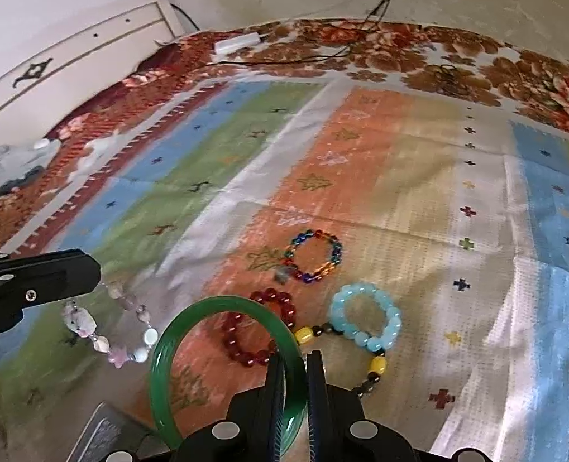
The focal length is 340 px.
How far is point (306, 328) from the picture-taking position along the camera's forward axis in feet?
0.897

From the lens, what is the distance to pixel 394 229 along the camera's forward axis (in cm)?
35.1

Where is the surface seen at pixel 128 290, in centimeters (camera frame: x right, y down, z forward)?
(-16.3, 5.8, 32.8)

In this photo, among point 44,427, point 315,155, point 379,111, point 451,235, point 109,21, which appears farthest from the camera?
point 109,21

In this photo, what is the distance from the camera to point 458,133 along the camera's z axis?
49.5cm

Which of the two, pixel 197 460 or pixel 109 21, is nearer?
pixel 197 460

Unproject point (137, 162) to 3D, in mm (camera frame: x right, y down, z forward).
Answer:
(-249, -123, 541)

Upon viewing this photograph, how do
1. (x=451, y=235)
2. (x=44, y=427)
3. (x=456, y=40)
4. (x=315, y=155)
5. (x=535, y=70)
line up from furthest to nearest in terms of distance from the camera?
(x=456, y=40) → (x=535, y=70) → (x=315, y=155) → (x=451, y=235) → (x=44, y=427)

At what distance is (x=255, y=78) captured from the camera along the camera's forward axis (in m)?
0.762

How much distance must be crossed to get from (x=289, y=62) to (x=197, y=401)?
823 mm

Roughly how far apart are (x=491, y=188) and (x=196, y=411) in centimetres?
41.9

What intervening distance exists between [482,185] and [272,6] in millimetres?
958

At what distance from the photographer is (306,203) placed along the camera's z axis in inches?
15.79

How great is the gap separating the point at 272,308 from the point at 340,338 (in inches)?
2.64

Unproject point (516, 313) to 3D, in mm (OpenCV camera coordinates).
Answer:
(209, 67, 252)

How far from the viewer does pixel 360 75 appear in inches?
28.01

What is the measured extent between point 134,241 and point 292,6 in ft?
3.135

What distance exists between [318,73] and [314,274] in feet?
1.941

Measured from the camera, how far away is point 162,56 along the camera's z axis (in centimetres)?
99.3

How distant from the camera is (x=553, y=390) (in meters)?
0.196

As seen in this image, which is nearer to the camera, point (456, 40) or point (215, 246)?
point (215, 246)

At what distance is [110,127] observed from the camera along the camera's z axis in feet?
2.276

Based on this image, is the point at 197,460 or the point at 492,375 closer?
the point at 197,460
